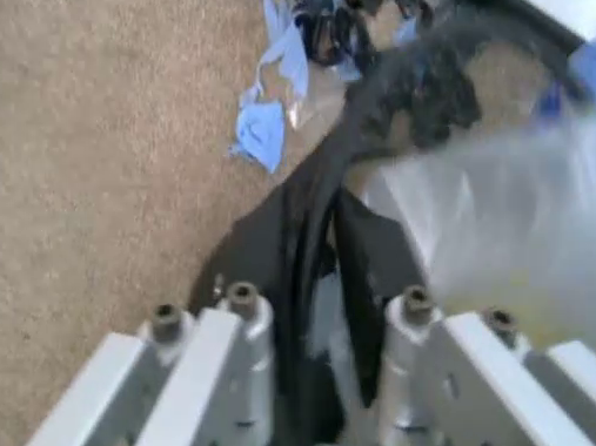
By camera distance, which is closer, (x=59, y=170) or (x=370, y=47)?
(x=59, y=170)

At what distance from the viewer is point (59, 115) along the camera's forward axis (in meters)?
0.34

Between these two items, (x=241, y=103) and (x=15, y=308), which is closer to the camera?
(x=15, y=308)

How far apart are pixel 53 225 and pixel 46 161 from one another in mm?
45

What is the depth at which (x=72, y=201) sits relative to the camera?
341 mm

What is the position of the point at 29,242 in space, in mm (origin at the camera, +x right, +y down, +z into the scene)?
(-238, 13, 326)

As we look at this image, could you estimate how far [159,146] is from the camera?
372 millimetres

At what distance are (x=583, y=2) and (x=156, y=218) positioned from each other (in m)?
0.53

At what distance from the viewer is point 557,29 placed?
20.14 inches

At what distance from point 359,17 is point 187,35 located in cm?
20.4

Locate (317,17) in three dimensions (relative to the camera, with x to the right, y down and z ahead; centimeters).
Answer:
(2.2, -17.1, 41.9)

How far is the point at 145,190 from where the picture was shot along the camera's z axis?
36.5 centimetres

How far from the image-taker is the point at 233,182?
39.6 cm

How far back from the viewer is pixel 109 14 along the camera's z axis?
0.36 meters

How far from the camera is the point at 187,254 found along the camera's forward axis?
14.81 inches

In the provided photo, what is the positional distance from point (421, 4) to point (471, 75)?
10.0 centimetres

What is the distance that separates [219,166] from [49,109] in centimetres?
16.0

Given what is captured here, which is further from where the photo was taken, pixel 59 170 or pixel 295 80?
pixel 295 80

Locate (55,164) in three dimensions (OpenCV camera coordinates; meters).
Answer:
(-0.222, -0.040, 0.337)

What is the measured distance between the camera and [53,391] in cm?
32.6

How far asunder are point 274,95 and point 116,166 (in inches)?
6.73
